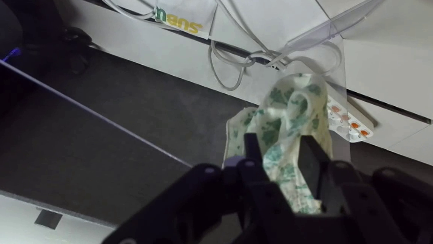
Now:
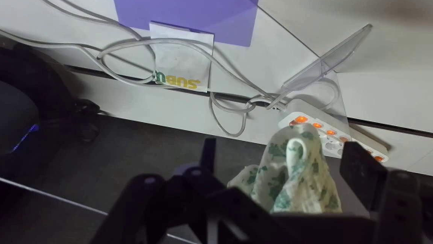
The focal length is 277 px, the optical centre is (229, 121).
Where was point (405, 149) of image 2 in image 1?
[390, 127]
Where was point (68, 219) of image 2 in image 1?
[50, 147]
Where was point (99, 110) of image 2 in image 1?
[91, 42]
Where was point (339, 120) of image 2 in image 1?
[335, 89]
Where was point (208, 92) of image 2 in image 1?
[209, 40]
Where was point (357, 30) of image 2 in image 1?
out of view
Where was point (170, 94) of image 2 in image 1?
[168, 36]
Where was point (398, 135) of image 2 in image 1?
[387, 113]
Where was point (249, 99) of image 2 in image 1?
[250, 54]
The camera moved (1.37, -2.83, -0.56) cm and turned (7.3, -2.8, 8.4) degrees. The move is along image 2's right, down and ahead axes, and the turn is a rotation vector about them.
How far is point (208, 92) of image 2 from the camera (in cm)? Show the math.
In image 1: (209, 40)
Lens distortion: small
Without the rotation = (209, 40) rotated by (-7.3, 2.8, -8.4) degrees = (214, 80)
Shift in y = 80 − 92 = -12 px
Pixels from centre = 80 − 121 = -41 px
Depth = (focal length × move down − pixels from centre × move ahead) ÷ shift = (277 × (-2.83) − (-41) × (-0.56)) ÷ (-12) = (-783.91 − 22.96) ÷ (-12) = -806.87 ÷ (-12) = 67.2 cm
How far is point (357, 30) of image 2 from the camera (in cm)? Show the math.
In image 1: out of view, so can't triangulate
Depth ≈ 48.8 cm
